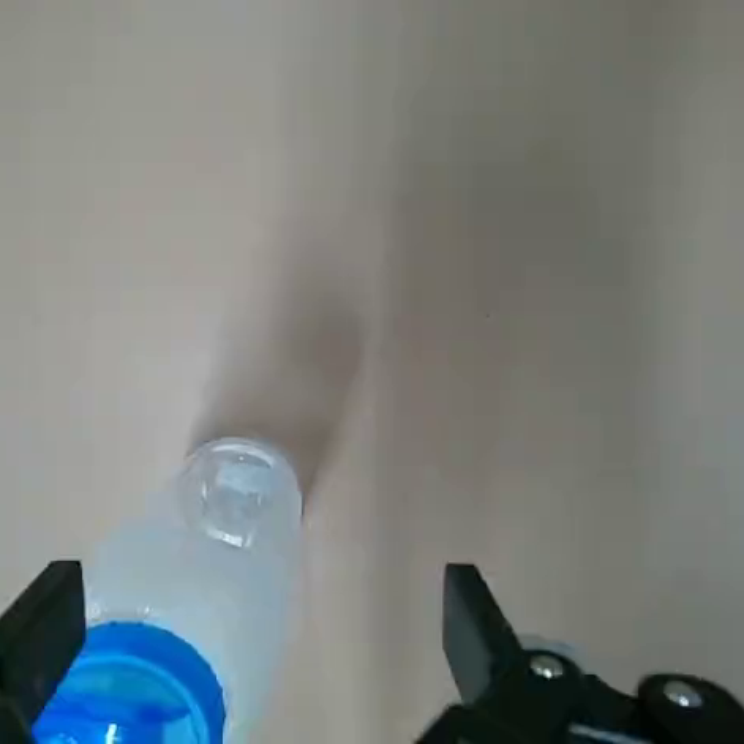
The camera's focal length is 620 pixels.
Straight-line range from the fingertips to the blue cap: 2.5 in.
